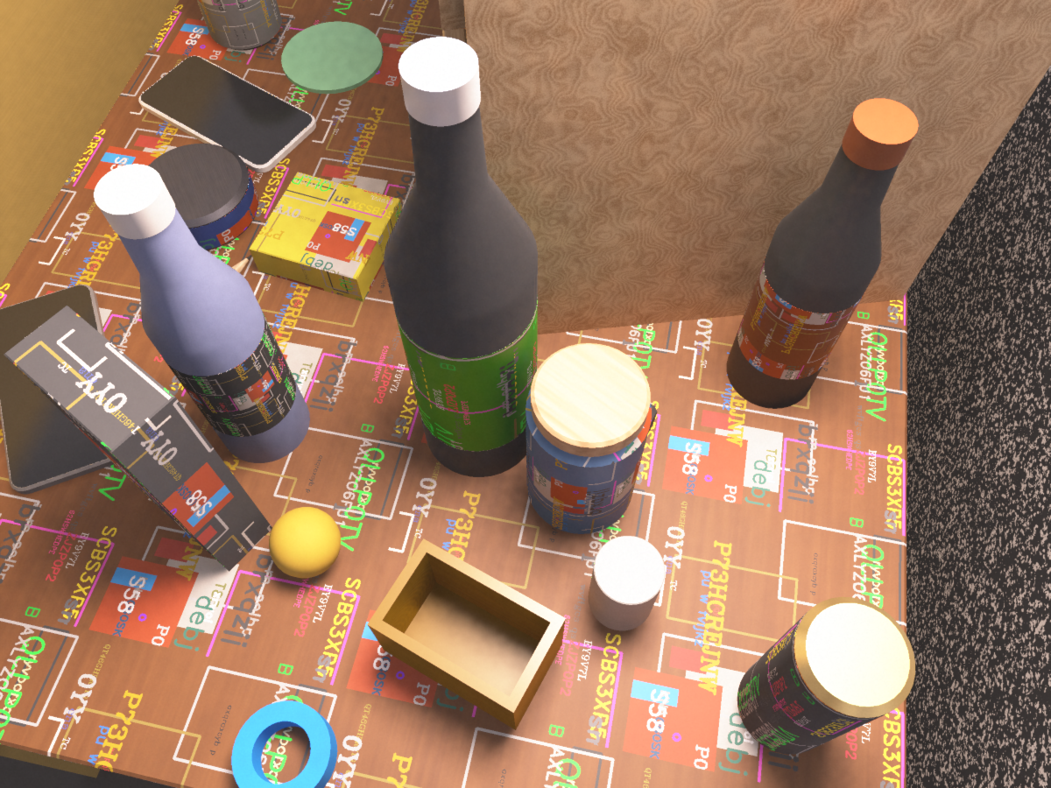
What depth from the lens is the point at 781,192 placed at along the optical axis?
0.520 metres

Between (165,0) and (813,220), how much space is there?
3.168 ft

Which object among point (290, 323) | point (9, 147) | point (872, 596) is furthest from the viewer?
point (9, 147)

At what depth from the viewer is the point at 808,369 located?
1.812ft

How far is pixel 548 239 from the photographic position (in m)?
0.535

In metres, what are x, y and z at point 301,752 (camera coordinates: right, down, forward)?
(-0.127, 0.203, 0.491)

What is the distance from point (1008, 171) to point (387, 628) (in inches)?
33.62

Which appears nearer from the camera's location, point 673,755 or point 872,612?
point 872,612

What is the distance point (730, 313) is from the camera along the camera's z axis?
63.1 cm

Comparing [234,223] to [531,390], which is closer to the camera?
[531,390]

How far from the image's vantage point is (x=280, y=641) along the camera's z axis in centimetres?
52.2

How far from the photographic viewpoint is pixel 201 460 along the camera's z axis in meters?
0.451

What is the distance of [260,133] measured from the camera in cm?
71.6

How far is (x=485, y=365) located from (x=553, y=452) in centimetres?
5.9

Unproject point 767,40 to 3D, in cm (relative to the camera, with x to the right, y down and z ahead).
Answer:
(11.7, -17.1, 42.2)

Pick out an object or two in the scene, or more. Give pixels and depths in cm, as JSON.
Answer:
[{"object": "box", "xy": [327, 236], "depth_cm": 63.6}, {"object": "cylinder", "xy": [625, 582], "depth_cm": 47.9}]

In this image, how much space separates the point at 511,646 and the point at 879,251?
30.8 centimetres

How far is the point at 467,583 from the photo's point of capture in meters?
0.495
